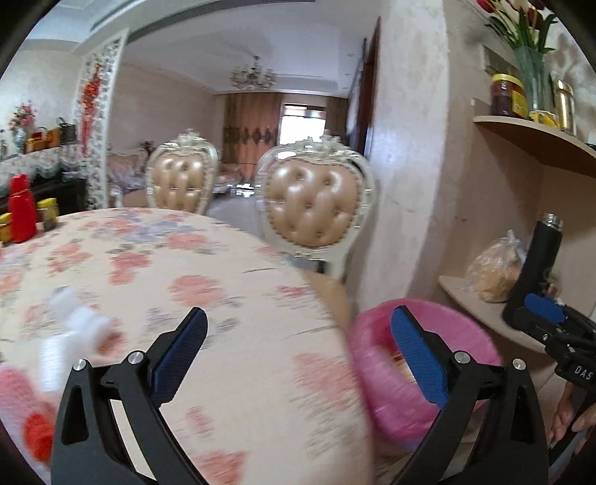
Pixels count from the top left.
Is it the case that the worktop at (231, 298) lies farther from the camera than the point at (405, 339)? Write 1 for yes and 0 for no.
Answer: 1
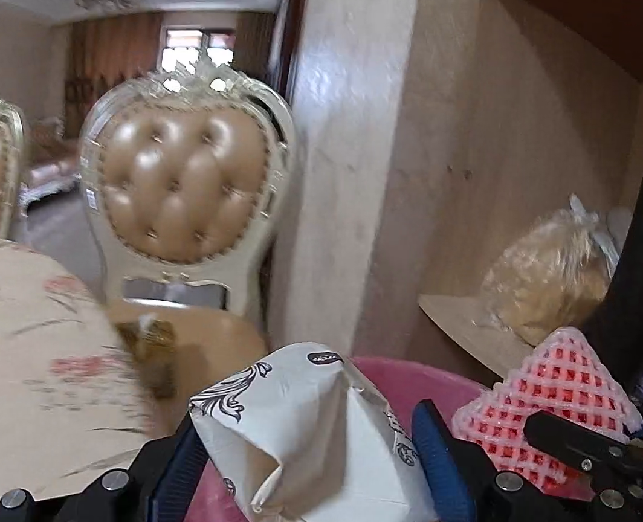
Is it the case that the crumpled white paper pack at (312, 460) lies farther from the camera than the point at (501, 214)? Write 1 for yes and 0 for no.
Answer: 0
